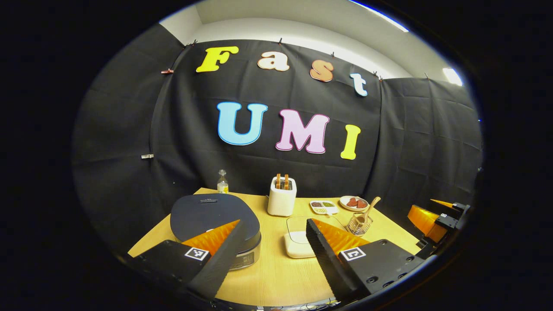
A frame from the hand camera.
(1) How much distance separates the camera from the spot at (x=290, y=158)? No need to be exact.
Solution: ~90 cm.
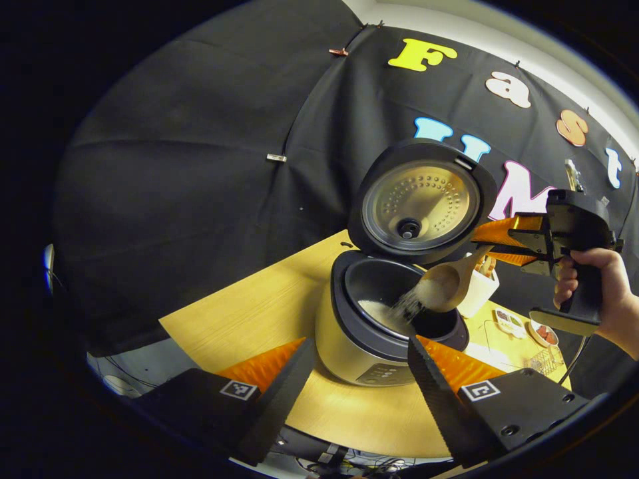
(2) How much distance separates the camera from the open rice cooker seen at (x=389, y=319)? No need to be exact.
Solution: ~37 cm.
